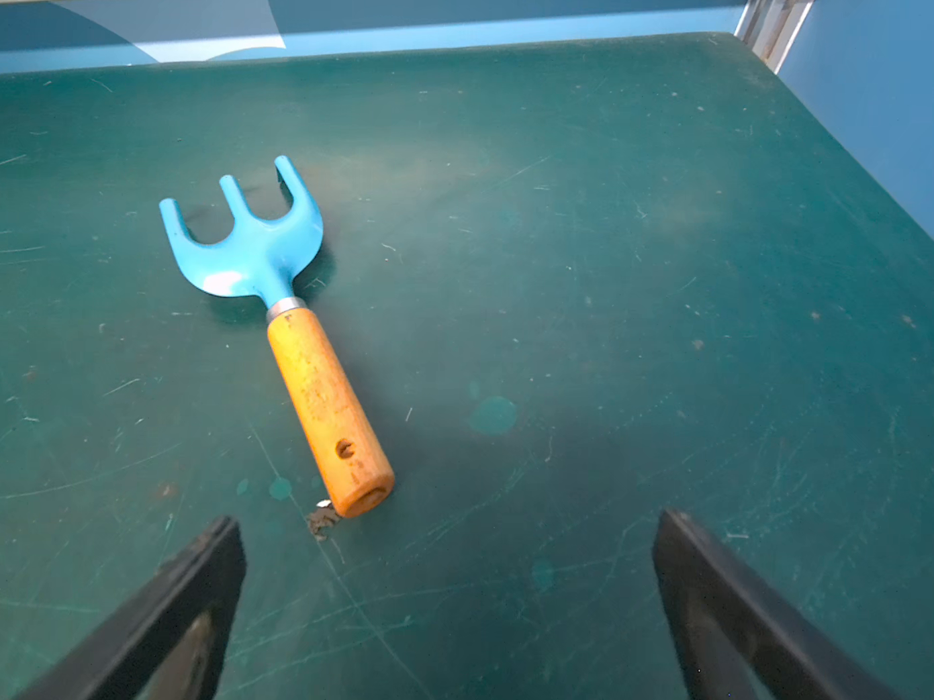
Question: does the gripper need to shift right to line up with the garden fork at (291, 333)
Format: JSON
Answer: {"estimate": false}

